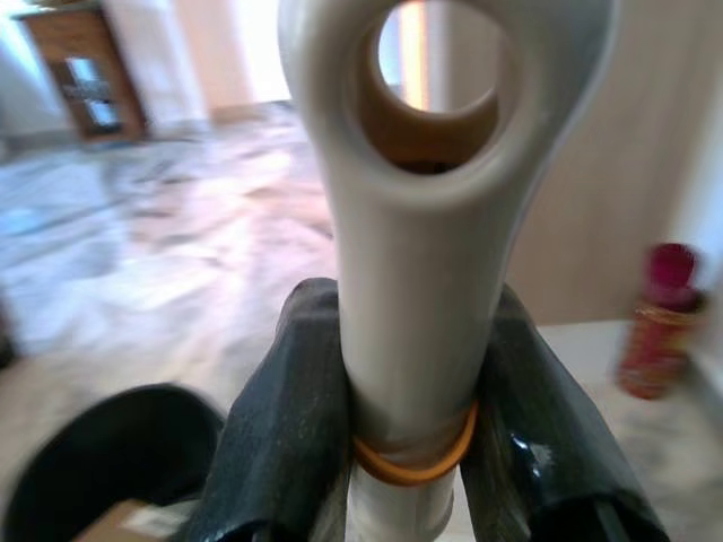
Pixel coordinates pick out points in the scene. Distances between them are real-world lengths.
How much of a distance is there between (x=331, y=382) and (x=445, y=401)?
16 mm

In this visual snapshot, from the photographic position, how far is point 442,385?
0.061m

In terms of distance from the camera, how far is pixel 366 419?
0.218 feet

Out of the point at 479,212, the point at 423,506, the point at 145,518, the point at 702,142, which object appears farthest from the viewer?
the point at 702,142

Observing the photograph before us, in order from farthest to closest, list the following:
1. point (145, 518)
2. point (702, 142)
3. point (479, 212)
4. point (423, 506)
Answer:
point (702, 142)
point (145, 518)
point (423, 506)
point (479, 212)

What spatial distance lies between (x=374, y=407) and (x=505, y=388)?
0.72 inches

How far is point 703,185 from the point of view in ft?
2.907

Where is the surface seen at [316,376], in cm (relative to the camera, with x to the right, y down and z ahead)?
(-0.6, 1.4, 6.3)

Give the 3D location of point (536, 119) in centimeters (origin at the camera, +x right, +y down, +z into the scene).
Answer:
(2.0, -1.8, 5.4)

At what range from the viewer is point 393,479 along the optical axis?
69mm

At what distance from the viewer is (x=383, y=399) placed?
0.063 meters

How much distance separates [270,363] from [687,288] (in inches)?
37.62

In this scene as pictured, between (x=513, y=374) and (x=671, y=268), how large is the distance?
93.6 centimetres

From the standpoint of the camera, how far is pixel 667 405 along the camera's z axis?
899 millimetres

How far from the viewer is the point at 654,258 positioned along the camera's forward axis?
85.8 centimetres

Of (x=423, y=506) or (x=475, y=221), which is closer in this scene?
(x=475, y=221)

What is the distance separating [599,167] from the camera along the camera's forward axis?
0.882m

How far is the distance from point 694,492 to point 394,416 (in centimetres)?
99.4

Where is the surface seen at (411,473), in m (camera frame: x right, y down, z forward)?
(0.007, 0.031, 0.070)

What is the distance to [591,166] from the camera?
88.1 cm

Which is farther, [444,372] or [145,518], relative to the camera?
[145,518]

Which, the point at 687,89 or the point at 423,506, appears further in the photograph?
the point at 687,89
